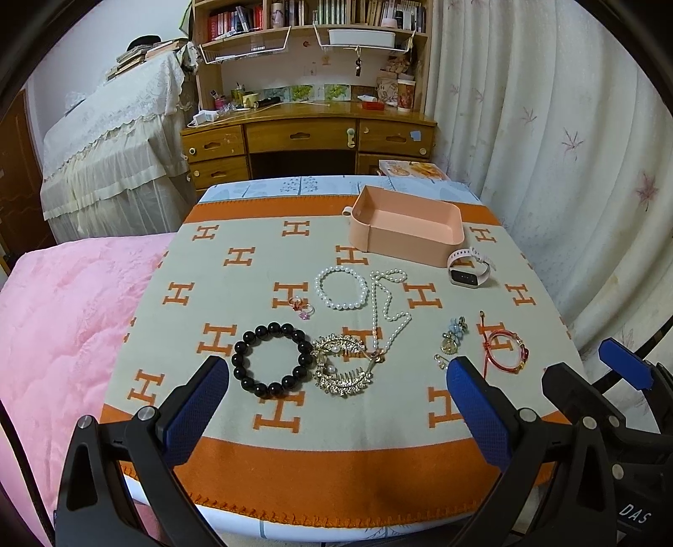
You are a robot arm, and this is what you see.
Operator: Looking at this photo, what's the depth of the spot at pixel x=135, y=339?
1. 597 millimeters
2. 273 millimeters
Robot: 2. 273 millimeters
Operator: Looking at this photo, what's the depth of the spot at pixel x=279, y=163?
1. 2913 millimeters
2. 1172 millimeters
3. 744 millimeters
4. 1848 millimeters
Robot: 2. 1172 millimeters
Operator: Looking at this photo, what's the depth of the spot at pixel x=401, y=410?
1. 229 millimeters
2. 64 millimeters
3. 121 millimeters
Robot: 1. 229 millimeters
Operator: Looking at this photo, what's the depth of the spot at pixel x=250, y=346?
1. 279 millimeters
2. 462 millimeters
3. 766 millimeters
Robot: 1. 279 millimeters
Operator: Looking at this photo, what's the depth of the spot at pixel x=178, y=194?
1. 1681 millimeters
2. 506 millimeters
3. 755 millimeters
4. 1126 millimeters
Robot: 4. 1126 millimeters
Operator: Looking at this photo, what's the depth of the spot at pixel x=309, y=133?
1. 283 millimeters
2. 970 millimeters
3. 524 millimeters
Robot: 2. 970 millimeters
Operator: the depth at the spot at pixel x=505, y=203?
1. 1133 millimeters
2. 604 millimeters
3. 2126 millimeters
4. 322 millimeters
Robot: 2. 604 millimeters
